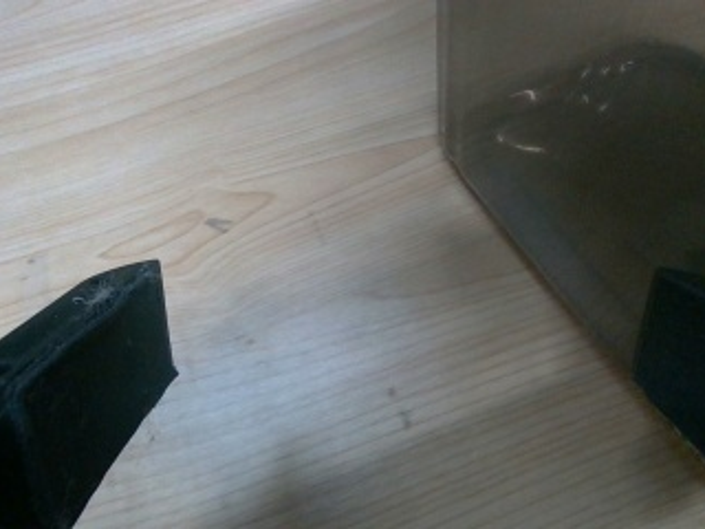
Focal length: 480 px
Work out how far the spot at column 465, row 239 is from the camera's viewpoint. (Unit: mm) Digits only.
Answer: 158
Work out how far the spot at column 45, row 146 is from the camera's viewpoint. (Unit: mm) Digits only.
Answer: 194
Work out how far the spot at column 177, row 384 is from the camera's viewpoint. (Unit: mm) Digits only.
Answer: 139
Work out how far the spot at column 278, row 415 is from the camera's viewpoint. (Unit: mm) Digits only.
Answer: 132
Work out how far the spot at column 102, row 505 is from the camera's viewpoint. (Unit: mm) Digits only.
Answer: 124
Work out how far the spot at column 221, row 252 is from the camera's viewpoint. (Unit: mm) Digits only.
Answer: 161
